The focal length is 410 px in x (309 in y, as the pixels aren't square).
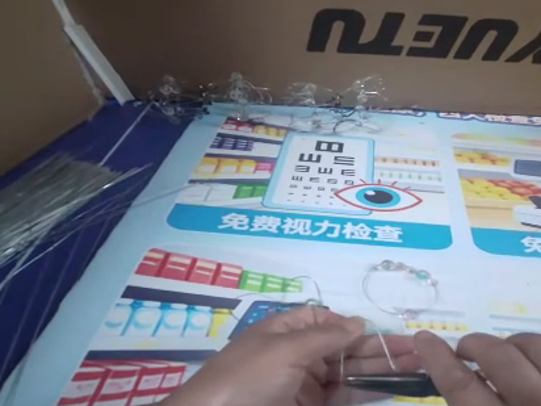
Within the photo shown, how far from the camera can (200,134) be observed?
49.8 centimetres

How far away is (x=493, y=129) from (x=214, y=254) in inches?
15.79

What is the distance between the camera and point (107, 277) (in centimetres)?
33.4

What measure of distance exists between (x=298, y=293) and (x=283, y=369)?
12.6 centimetres

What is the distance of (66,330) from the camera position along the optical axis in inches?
11.70

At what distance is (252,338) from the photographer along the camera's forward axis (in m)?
0.202

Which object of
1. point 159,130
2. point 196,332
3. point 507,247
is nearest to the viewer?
point 196,332

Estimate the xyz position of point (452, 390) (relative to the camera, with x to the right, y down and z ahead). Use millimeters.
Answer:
(84, 116, 171)

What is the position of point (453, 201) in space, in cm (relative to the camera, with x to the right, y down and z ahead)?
(18.1, -0.2, 38.6)

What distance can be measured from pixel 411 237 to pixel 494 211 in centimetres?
10.0

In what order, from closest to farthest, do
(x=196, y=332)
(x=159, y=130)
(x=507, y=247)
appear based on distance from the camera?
(x=196, y=332), (x=507, y=247), (x=159, y=130)

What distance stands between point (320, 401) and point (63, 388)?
0.517 feet

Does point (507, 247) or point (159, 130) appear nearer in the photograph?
point (507, 247)

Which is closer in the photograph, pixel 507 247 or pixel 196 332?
pixel 196 332

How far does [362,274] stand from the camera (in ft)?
1.034

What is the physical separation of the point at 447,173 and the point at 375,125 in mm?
131

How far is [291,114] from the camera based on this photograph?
506 millimetres

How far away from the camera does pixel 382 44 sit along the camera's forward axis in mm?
472

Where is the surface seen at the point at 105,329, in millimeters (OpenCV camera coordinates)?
(-109, 114, 296)

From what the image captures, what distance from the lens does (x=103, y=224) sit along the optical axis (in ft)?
1.257

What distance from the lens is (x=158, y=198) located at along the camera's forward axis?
1.337 feet

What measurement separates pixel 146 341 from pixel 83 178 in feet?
0.759
